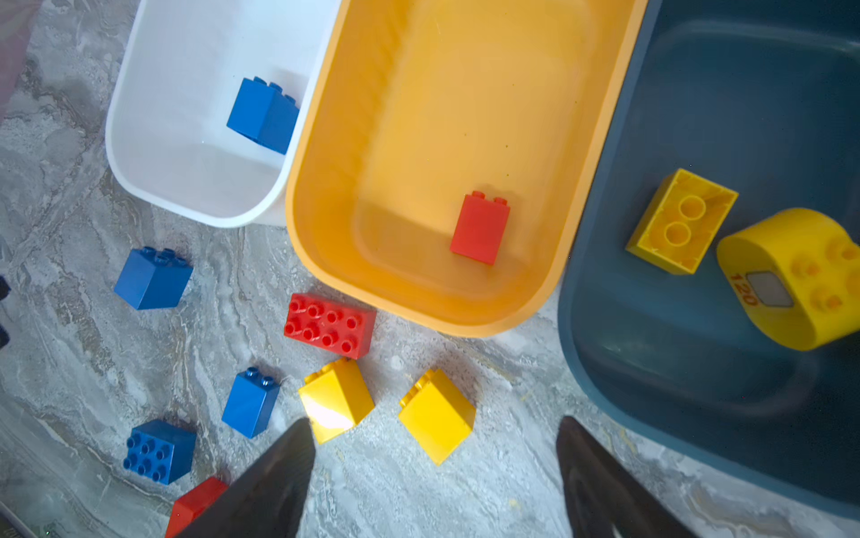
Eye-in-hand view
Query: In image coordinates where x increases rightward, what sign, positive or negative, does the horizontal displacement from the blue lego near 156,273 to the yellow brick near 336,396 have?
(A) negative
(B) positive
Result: (B) positive
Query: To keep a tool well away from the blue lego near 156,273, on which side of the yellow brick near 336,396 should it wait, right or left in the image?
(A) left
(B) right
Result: (B) right
